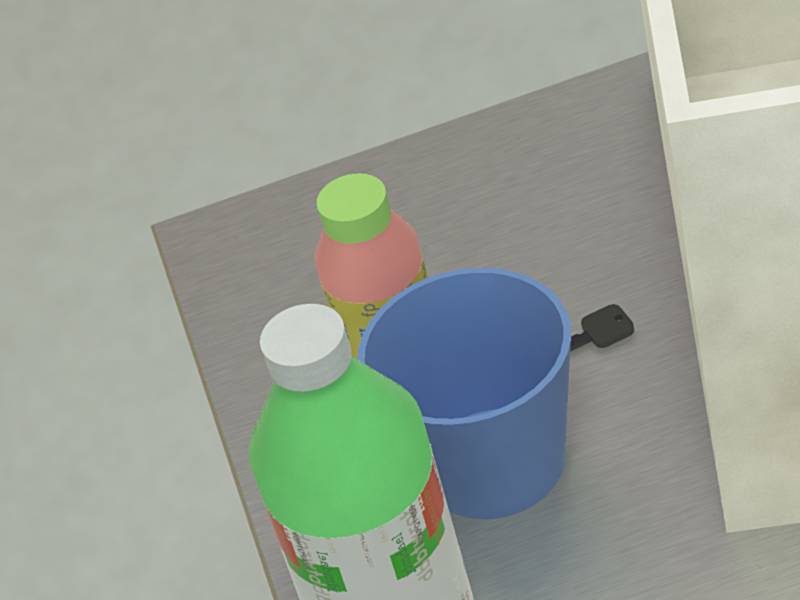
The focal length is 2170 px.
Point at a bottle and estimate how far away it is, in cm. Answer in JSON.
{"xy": [349, 472], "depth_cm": 76.8}
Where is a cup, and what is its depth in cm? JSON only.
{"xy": [479, 369], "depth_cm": 94.3}
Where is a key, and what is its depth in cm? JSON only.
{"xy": [603, 328], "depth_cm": 97.7}
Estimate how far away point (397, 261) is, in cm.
93.1
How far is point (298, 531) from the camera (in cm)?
78.8
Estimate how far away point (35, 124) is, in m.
2.573
